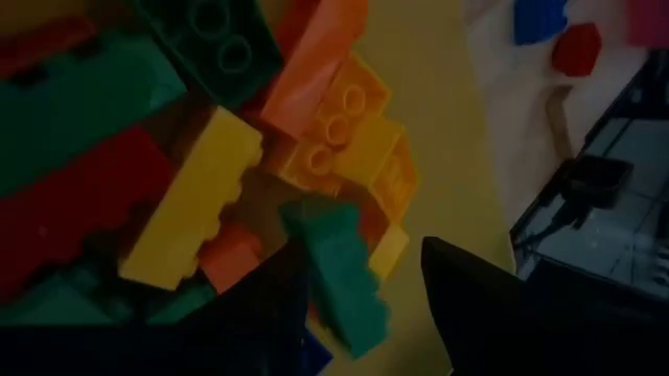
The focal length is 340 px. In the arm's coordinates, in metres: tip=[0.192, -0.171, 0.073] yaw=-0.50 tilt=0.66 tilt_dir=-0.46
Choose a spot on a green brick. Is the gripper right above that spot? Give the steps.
Green brick: at (340, 265)
Spot straight below the gripper: (338, 233)
Offset right in the image ~ 0.000 m
Offset up in the image ~ -0.012 m
Image right, in the arm's axes = (cos(yaw), sin(yaw)) = (cos(-0.50), sin(-0.50)) = (0.878, -0.479)
Image up, in the arm's axes = (-sin(yaw), cos(yaw)) = (0.479, 0.878)
Move = offset right * image right + offset up * image up = 0.000 * (0.878, -0.479) + (-0.012) * (0.479, 0.878) = (-0.006, -0.011) m
Goal = tip + move = (0.192, -0.171) + (-0.006, -0.011) = (0.186, -0.182) m
Distance to move = sqrt((-0.006)**2 + (-0.011)**2) = 0.013 m
Lined up (within 0.02 m)? 0.013 < 0.02, so yes
